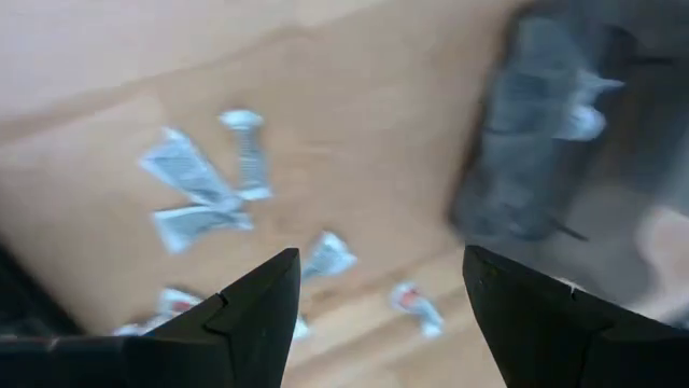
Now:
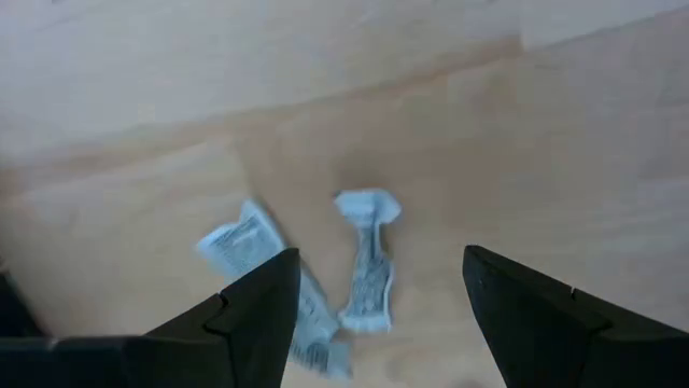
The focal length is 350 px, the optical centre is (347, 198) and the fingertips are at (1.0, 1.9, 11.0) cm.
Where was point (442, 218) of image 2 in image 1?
[286, 121]
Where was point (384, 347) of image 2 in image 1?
[271, 209]
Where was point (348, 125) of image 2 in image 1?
[219, 76]
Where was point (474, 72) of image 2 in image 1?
[279, 44]
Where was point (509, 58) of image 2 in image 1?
[297, 36]
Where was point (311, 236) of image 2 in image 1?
[210, 140]
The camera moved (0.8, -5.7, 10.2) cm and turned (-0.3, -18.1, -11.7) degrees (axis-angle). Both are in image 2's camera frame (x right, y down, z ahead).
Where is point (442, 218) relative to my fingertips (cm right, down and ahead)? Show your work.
In image 1: (286, 121)
Lens distortion: small
Corrected for the turn = (286, 121) rotated by (0.3, 18.1, 11.7) degrees = (414, 119)
Disparity in y = 119 − 218 = -99 px
Pixels from centre = 119 − 198 = -79 px
Depth = (focal length × move down − pixels from centre × move ahead) ÷ disparity = (350 × (-5.7) − (-79) × 10.2) ÷ (-99) = (-1995 − (-805.8)) ÷ (-99) = -1189.2 ÷ (-99) = 12.0 cm
Right of the camera = (x − centre x) × depth ÷ focal length = (442 − 347) × 12.0 ÷ 350 = 3.3 cm
Down from the camera = (y − centre y) × depth ÷ focal length = (218 − 198) × 12.0 ÷ 350 = 0.7 cm
From the fingertips = (right, down, depth) − fingertips = (3.3, 0.7, 12.0) − (1.0, 1.9, 11.0) = (2.3, -1.2, 1.0) cm
Would the fingertips close on that exact spot? maybe
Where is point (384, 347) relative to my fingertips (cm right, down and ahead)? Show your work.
In image 1: (271, 209)
Lens distortion: small
Corrected for the turn = (271, 209) rotated by (0.3, 18.1, 11.7) degrees = (382, 203)
Disparity in y = 203 − 347 = -144 px
Pixels from centre = 203 − 198 = 5 px
Depth = (focal length × move down − pixels from centre × move ahead) ÷ disparity = (350 × (-5.7) − 5 × 10.2) ÷ (-144) = (-1995 − 51) ÷ (-144) = -2046 ÷ (-144) = 14.2 cm
Right of the camera = (x − centre x) × depth ÷ focal length = (384 − 347) × 14.2 ÷ 350 = 1.5 cm
Down from the camera = (y − centre y) × depth ÷ focal length = (347 − 198) × 14.2 ÷ 350 = 6.0 cm
From the fingertips = (right, down, depth) − fingertips = (1.5, 6.0, 14.2) − (1.0, 1.9, 11.0) = (0.5, 4.1, 3.2) cm
Would the fingertips close on that exact spot? no
